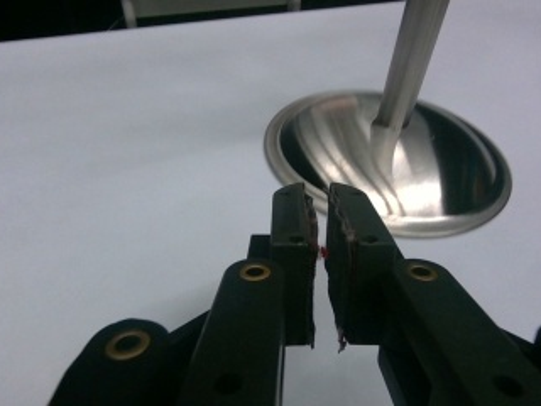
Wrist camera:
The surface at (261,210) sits 7.3 inches from the camera.
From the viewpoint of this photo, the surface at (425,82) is 12.0 inches away.
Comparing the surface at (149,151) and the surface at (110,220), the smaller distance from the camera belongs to the surface at (110,220).
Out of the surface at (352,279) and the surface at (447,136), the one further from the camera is the surface at (447,136).
